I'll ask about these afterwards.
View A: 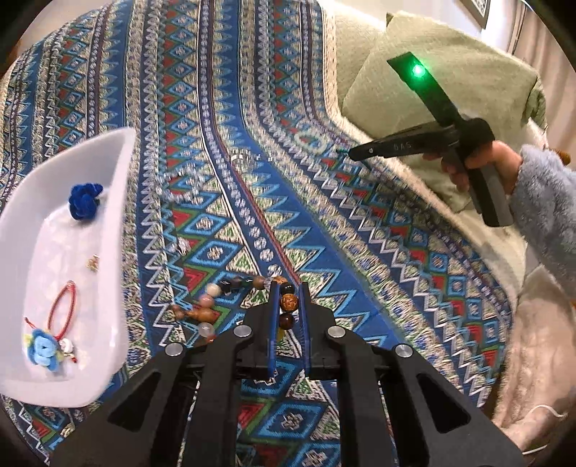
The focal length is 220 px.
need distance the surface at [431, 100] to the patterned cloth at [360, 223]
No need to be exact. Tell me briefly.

155 mm

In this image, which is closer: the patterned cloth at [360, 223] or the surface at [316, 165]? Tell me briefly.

The patterned cloth at [360, 223] is nearer.

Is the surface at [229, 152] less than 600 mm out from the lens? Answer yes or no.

yes

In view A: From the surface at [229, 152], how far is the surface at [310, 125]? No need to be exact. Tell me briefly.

I get 185 mm.

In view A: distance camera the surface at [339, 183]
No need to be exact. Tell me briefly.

That's 280 mm.

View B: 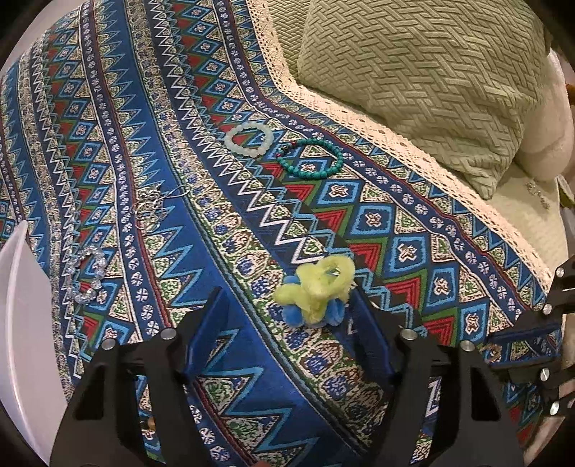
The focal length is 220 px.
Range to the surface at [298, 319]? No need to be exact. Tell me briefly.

Around 107 mm.

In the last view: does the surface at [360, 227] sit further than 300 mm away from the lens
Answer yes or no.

no

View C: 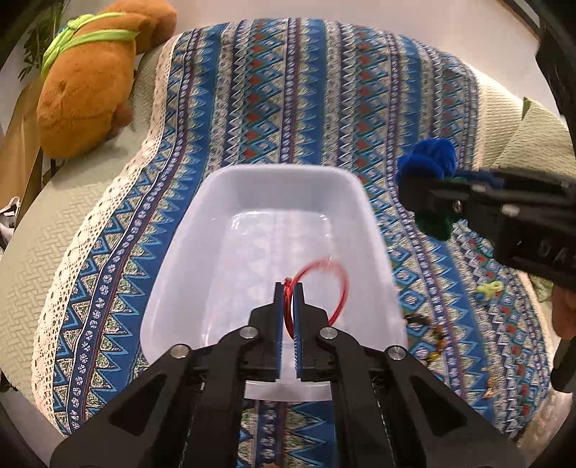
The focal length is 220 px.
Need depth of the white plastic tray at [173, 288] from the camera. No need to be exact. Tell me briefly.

Somewhere near 179 mm.

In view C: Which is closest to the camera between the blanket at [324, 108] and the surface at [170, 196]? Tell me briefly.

The surface at [170, 196] is in front.

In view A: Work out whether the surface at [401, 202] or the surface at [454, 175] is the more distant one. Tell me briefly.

The surface at [401, 202].

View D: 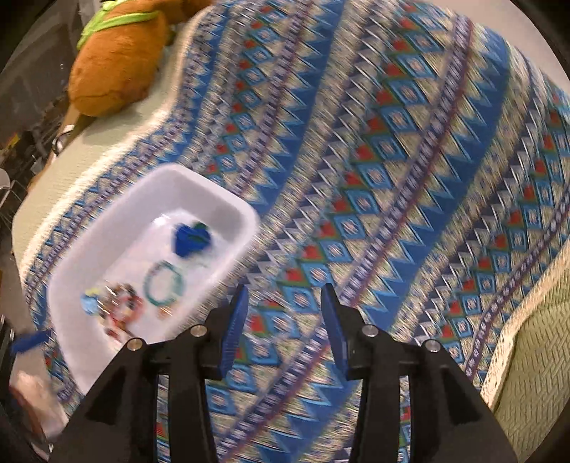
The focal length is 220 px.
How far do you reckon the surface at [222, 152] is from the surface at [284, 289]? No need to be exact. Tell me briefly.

They're about 236 mm apart.

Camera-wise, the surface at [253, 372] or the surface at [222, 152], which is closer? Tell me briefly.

That would be the surface at [253, 372].

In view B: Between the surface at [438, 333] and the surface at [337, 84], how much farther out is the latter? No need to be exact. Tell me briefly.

Roughly 151 mm.

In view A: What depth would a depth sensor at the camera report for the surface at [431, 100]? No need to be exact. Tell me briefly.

Looks like 146 mm.

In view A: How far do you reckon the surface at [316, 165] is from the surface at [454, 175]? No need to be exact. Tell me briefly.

approx 185 mm

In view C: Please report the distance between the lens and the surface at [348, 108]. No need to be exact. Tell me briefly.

The camera is 361 mm from the surface at [348, 108].

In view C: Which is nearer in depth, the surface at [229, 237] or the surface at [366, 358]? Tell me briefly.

Should be the surface at [366, 358].

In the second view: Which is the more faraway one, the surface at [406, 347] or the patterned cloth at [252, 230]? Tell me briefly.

the patterned cloth at [252, 230]

